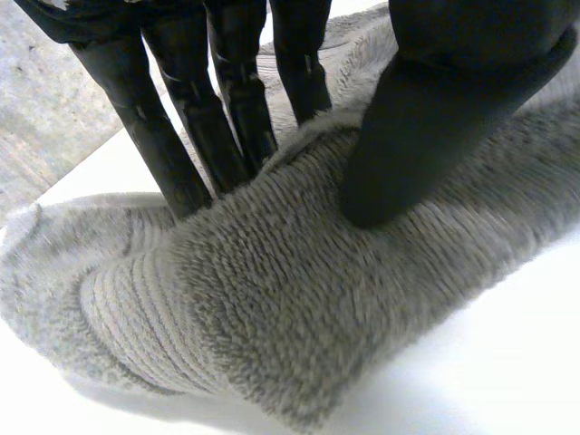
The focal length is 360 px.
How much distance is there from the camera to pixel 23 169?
530 millimetres

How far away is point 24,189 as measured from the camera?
20.91 inches

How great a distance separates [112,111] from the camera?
633 mm

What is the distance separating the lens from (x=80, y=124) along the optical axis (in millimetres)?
591

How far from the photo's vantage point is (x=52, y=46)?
558mm

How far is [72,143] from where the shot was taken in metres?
0.583

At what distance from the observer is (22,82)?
1.734ft

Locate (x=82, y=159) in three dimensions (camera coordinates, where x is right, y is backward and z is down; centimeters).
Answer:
(-35.0, -59.4, -10.4)

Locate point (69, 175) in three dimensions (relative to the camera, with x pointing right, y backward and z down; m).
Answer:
(-0.353, -0.563, -0.072)

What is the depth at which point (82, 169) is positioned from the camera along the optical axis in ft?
1.817

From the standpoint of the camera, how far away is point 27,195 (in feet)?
1.756

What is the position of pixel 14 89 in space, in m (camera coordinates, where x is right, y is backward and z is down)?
(-0.409, -0.521, -0.194)
